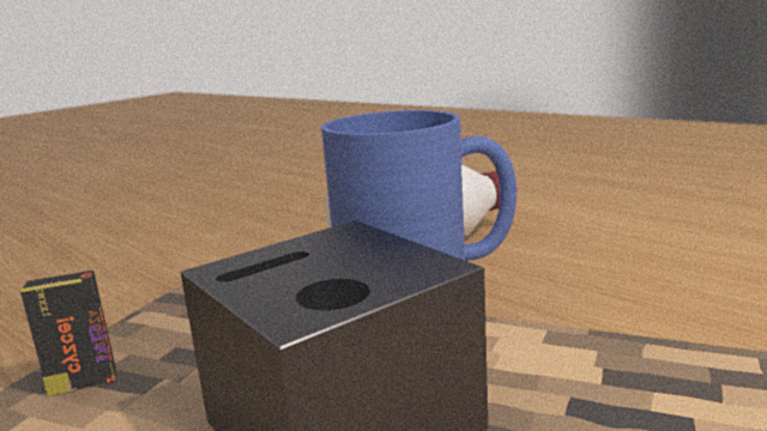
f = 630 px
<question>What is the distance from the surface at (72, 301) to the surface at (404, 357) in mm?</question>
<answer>173</answer>
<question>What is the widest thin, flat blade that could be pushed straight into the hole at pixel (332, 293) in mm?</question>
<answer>27</answer>
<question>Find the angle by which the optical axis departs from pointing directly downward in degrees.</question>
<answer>72</answer>
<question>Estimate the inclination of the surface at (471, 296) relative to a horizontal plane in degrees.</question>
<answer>90</answer>
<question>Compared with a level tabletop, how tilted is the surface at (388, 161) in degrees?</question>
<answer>90</answer>
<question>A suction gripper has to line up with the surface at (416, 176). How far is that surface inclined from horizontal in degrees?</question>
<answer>90</answer>
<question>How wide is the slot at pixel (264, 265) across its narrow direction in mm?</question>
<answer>10</answer>
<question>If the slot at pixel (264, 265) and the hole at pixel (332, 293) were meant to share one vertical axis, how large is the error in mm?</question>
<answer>44</answer>
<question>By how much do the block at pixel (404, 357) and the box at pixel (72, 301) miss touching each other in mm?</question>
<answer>68</answer>
